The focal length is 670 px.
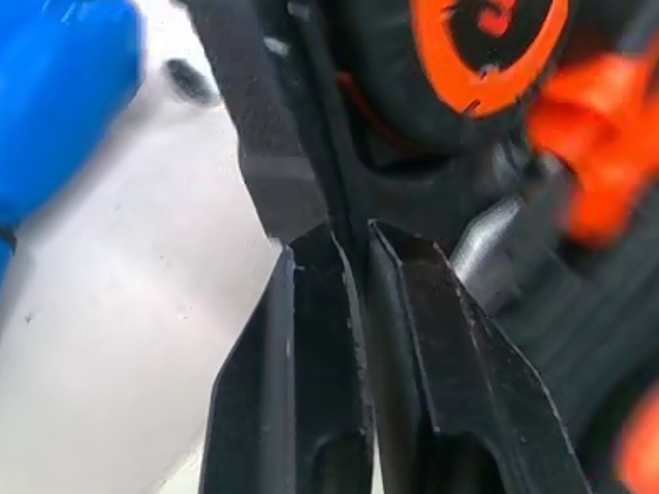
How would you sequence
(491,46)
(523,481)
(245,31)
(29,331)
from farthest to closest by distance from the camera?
(29,331), (491,46), (245,31), (523,481)

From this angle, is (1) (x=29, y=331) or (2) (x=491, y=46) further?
(1) (x=29, y=331)

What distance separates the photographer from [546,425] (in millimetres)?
63

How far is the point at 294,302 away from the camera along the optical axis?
2.79 inches

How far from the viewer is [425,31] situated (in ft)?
0.287

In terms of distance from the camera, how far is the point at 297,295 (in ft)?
0.235

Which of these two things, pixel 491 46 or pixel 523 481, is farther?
pixel 491 46

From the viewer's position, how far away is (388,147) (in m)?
0.095

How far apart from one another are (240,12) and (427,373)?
0.046 meters

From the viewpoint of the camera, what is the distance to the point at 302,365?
0.210 ft

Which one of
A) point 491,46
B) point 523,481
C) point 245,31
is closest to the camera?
point 523,481

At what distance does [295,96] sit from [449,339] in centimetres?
3.6

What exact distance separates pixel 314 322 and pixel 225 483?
0.059 feet

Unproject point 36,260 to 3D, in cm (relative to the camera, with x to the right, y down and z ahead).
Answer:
(-10.8, 0.5, 24.2)

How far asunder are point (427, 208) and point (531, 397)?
0.046m

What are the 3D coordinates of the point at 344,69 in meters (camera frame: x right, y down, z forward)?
(0.002, -0.023, 0.086)

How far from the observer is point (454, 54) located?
94mm

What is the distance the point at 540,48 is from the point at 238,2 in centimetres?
5.6

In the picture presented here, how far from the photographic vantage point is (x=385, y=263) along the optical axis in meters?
0.079

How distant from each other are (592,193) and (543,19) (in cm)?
5.2

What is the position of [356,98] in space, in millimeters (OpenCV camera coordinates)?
(4, -20, 89)

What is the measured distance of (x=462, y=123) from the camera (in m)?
0.099

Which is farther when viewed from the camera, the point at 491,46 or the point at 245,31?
the point at 491,46
